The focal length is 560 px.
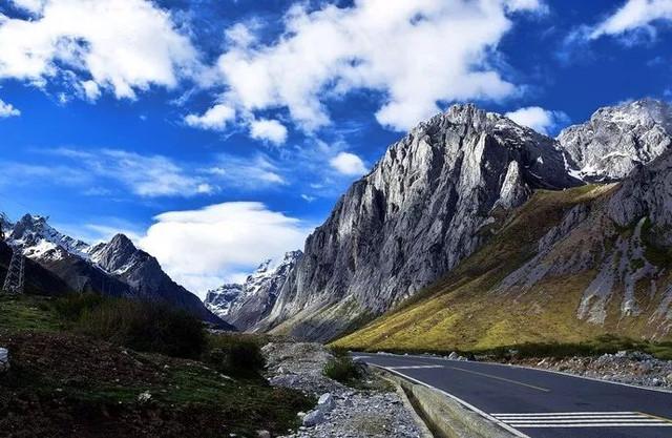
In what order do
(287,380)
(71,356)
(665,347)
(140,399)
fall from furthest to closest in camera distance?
1. (665,347)
2. (287,380)
3. (71,356)
4. (140,399)

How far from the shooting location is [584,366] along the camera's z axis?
35062 millimetres

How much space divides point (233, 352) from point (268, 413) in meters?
10.3

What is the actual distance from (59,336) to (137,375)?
14.5 feet

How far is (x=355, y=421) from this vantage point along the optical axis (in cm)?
1702

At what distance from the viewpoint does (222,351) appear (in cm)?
3116

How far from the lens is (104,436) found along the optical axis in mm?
12172

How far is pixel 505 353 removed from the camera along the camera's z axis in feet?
173

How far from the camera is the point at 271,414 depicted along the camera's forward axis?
17078 millimetres

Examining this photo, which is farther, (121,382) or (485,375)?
(485,375)

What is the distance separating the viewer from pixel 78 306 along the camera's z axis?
121 feet

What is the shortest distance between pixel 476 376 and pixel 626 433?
1812 cm

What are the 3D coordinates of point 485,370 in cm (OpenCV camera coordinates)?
(971, 981, 3638)

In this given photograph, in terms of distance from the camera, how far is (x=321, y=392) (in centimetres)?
2428

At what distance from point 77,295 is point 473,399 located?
29.2 metres

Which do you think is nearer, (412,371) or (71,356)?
(71,356)

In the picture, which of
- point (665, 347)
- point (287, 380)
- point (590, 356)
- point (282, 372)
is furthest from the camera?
point (665, 347)

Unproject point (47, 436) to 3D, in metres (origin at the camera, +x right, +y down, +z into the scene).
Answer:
(-5.72, 4.31, 11.12)

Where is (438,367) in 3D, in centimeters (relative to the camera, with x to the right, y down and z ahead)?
(763, 1104, 4178)

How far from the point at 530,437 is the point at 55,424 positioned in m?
10.9

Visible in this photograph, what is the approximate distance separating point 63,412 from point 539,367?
3556 centimetres

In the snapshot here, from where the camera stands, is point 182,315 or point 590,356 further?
point 590,356

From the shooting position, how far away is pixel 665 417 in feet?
52.4
